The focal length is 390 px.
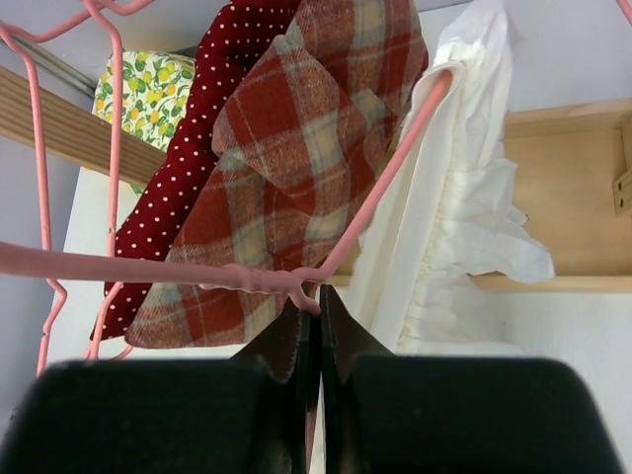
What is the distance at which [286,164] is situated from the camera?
0.953 feet

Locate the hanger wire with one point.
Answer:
(296, 281)

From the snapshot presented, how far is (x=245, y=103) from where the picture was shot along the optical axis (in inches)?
10.70

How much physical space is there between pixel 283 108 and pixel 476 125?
138mm

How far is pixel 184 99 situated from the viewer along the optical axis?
61.0 centimetres

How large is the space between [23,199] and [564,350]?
1006mm

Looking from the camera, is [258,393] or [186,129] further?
[186,129]

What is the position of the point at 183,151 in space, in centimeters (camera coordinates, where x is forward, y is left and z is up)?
(30.0, 10.7, 7.0)

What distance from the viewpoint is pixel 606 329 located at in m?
0.473

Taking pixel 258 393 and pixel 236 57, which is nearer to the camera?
pixel 258 393

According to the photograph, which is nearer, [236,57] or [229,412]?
[229,412]

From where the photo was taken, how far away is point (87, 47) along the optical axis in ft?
2.626

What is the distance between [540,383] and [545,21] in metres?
0.733

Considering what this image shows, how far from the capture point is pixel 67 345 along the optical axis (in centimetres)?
76.8

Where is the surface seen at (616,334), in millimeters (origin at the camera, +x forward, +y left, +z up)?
(468, -363, -114)

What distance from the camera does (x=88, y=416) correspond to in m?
0.031

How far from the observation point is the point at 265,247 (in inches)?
13.03

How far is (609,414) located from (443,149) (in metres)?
0.452
